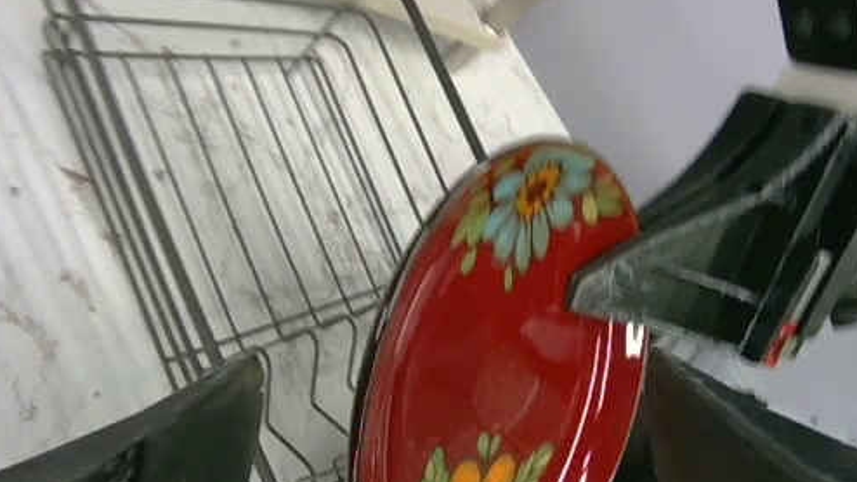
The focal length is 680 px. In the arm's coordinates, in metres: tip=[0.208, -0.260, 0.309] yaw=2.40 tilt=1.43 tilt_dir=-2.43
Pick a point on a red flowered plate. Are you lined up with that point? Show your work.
Red flowered plate: pixel (493, 389)
Spot straight below the gripper: (389, 403)
Gap right in the image ≈ 0.053 m
Gap up in the image ≈ 0.022 m
Image right, in the arm's axes = (cos(yaw), sin(yaw)) = (cos(2.40), sin(2.40)) = (-0.737, 0.675)
Image up, in the arm's axes = (-sin(yaw), cos(yaw)) = (-0.675, -0.737)
Move = gap right × image right + gap up × image up = 0.053 × (-0.737, 0.675) + 0.022 × (-0.675, -0.737) = (-0.054, 0.020) m
New position = tip + move = (0.208, -0.260) + (-0.054, 0.020) = (0.154, -0.240) m
Distance to move = √((-0.054)² + 0.020²) = 0.058 m
Lined up (within 0.02 m)? 0.058 ≥ 0.02, so no
